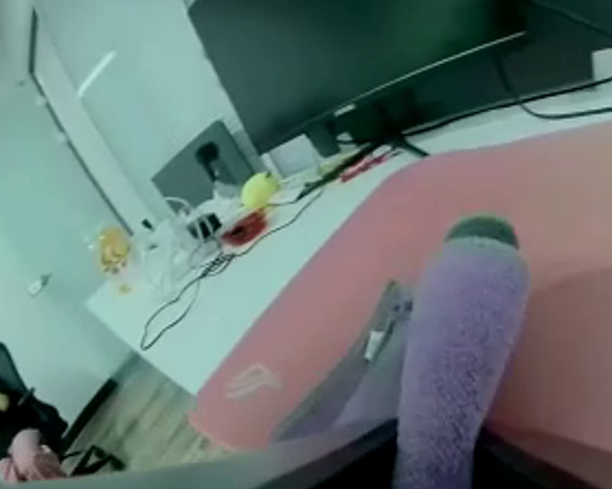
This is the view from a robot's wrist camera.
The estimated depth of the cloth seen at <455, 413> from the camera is 8 centimetres.
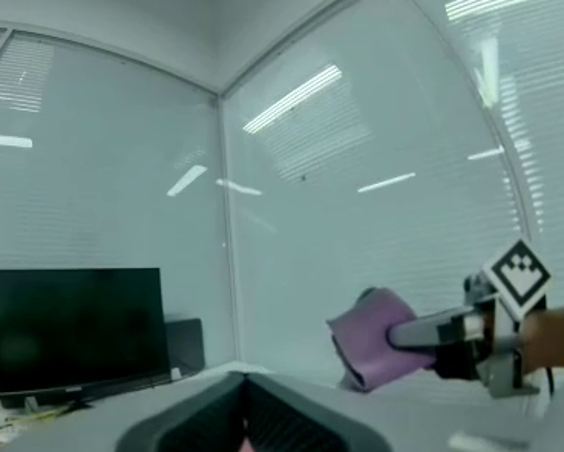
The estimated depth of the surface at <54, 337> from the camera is 42 centimetres.
